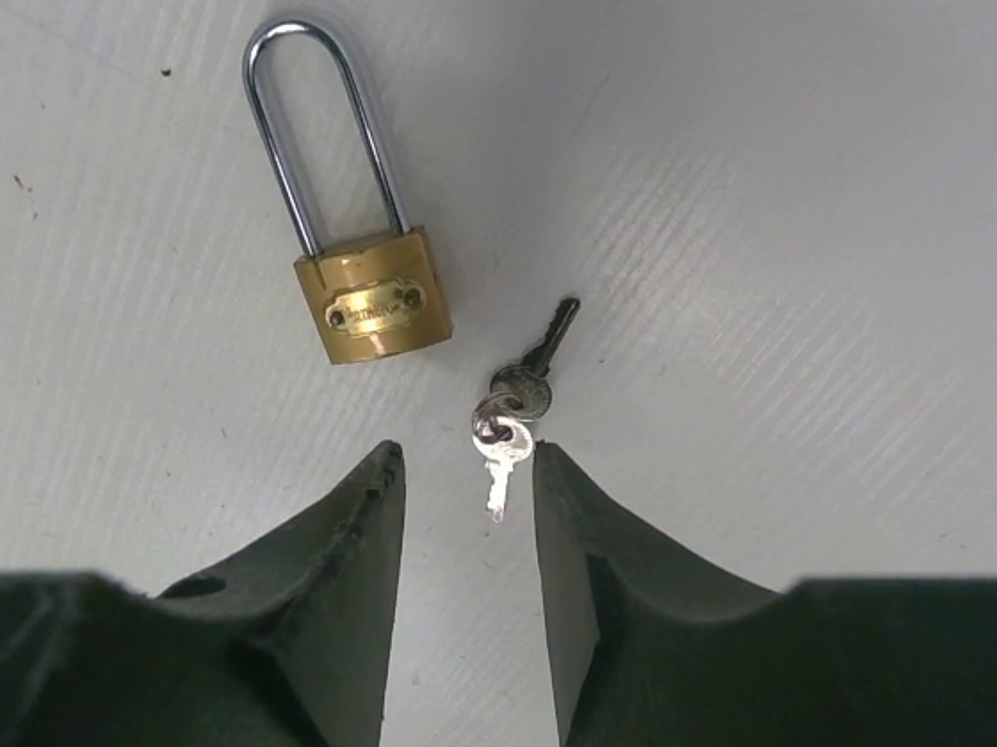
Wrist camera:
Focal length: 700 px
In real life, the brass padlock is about 7 cm long.
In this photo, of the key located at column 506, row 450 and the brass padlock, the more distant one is the key.
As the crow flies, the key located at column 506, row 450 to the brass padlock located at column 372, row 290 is 6 cm.
